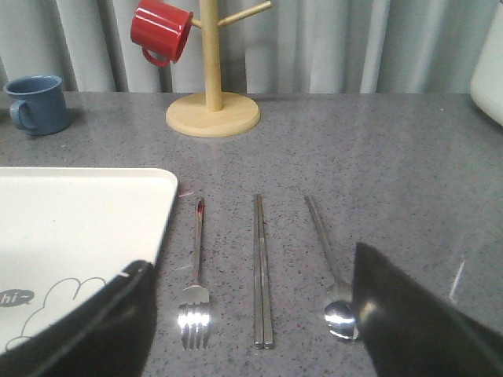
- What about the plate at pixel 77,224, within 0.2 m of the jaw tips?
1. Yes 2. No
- 2
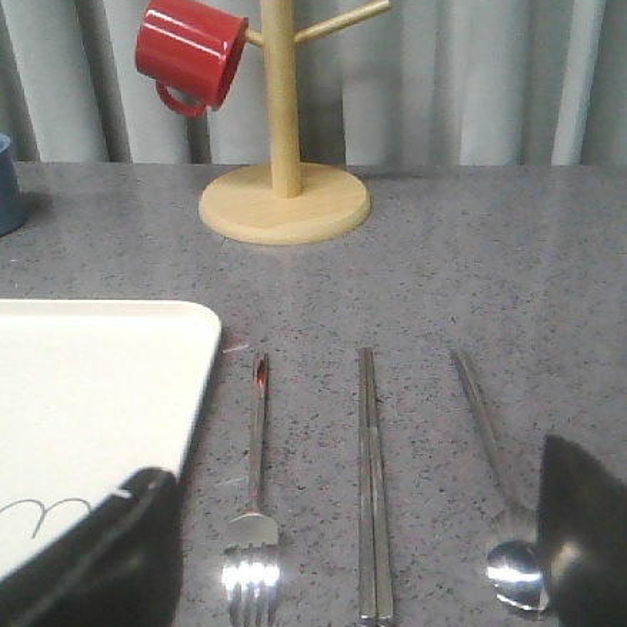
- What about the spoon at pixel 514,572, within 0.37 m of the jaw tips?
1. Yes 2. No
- 1
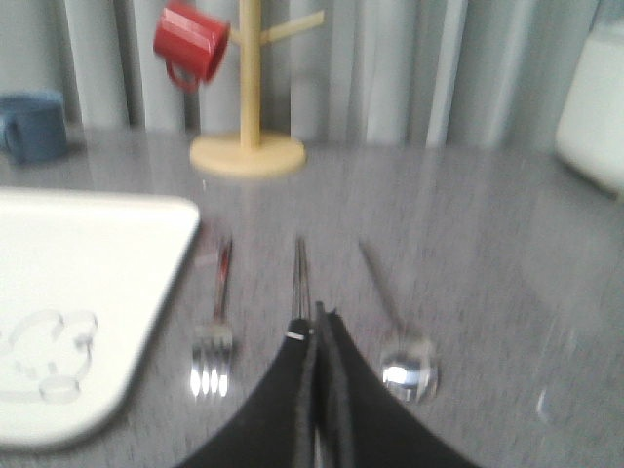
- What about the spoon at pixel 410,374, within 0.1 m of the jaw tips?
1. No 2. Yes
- 1
